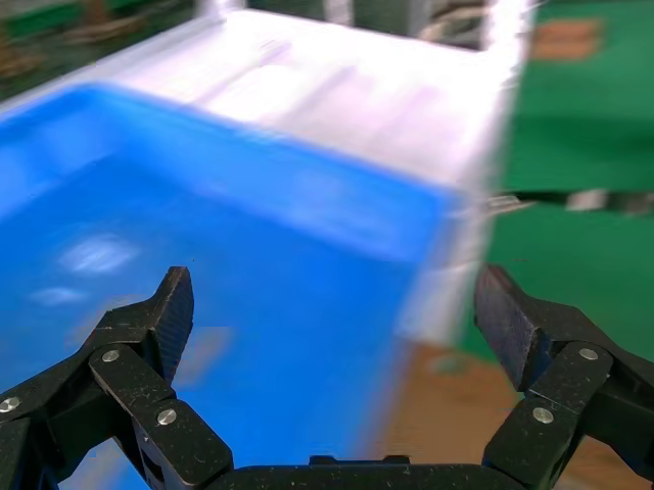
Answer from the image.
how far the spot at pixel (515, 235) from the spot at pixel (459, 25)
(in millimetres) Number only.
1678
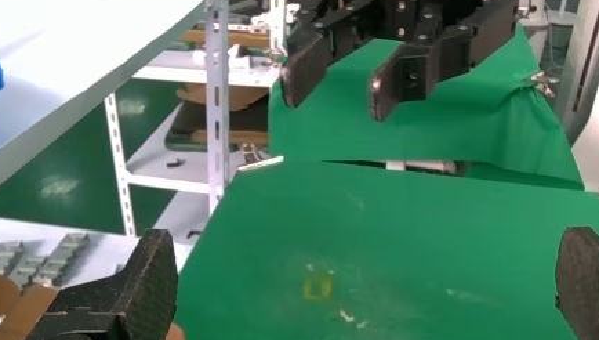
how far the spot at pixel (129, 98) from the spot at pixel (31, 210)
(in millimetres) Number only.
902
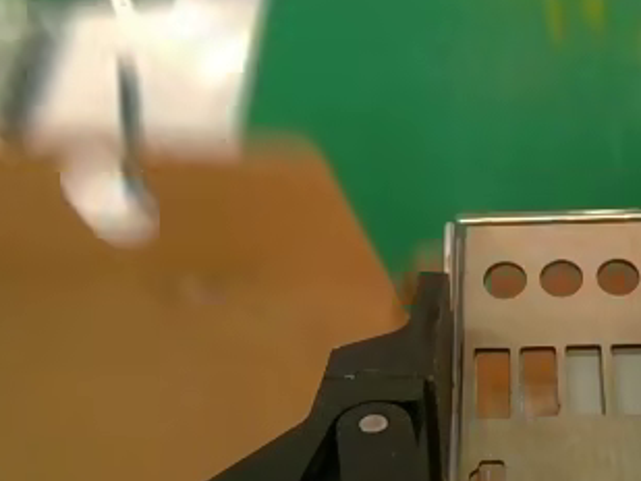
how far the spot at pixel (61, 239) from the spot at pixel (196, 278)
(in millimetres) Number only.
45
